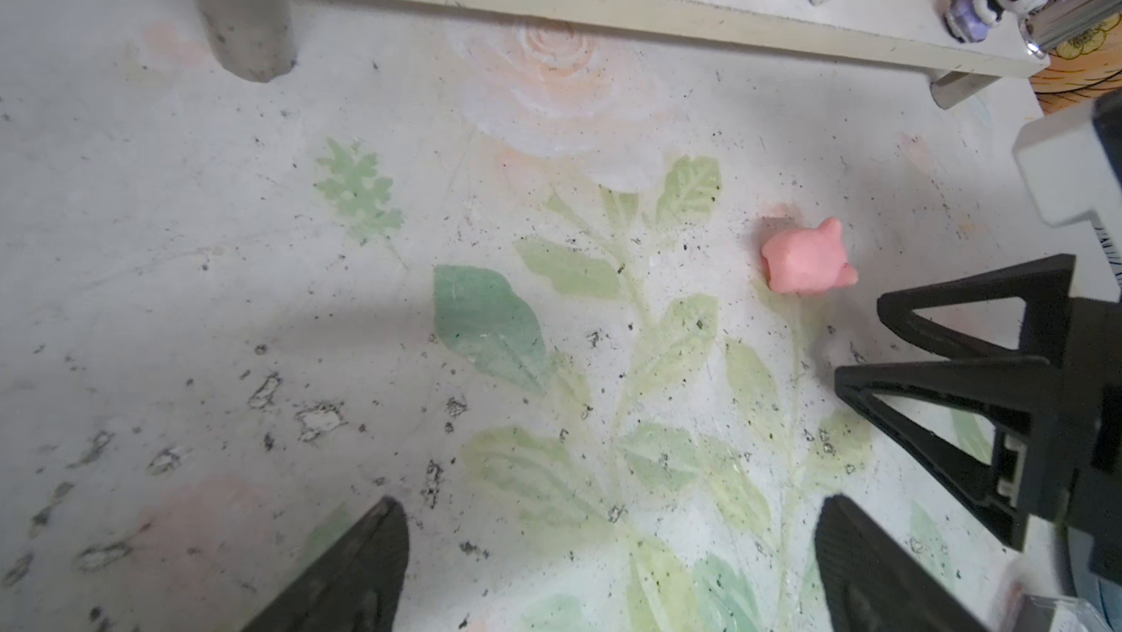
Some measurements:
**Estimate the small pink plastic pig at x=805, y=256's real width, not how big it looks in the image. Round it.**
About 4 cm, judging by the image.

